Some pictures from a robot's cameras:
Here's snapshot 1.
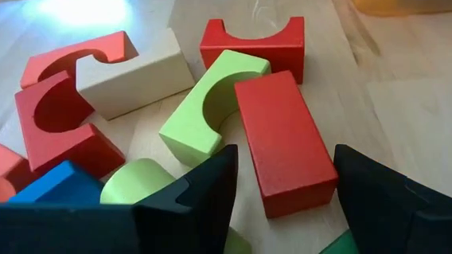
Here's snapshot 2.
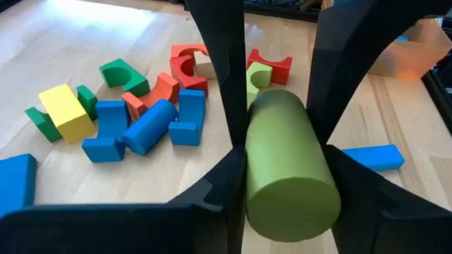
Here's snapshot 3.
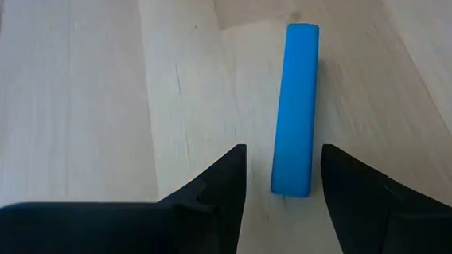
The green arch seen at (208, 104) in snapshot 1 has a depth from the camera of 129 millimeters.
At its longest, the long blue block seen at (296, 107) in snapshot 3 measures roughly 75 millimeters.
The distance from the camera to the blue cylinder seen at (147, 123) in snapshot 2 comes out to 270 millimeters.
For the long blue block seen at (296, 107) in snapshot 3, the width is 15 millimeters.
